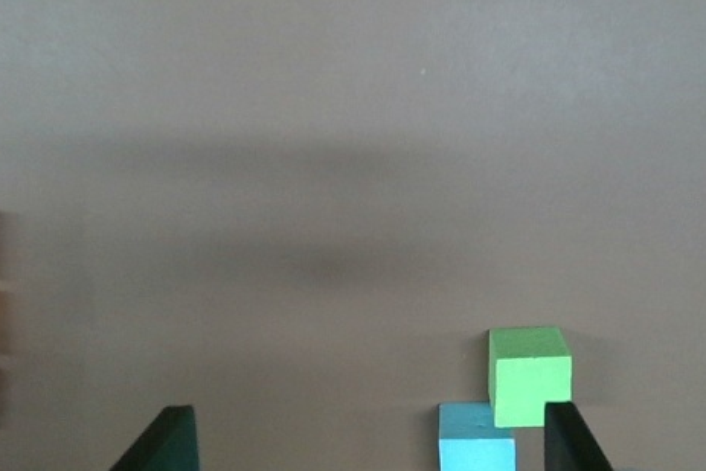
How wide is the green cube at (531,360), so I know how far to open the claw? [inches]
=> I'd say 2.5 inches.
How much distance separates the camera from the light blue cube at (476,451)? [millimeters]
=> 478 millimeters from the camera.
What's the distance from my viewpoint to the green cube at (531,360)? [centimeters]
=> I'd estimate 46.1 centimeters.
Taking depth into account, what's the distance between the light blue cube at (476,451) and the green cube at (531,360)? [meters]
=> That's roughly 0.091 meters.
